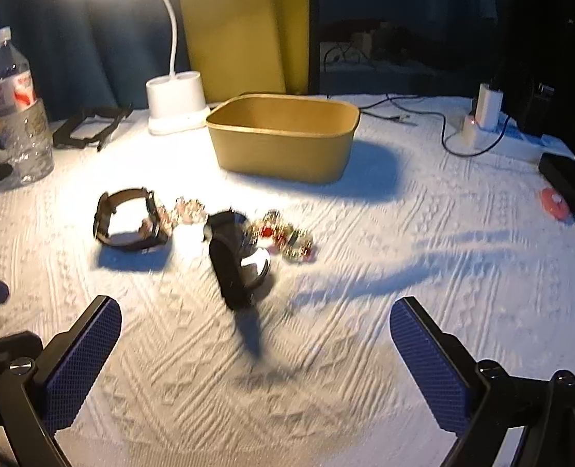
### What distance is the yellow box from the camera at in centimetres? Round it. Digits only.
28

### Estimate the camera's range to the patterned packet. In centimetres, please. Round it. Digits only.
Patterned packet not found

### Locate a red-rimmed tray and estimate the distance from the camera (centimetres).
No red-rimmed tray in this image

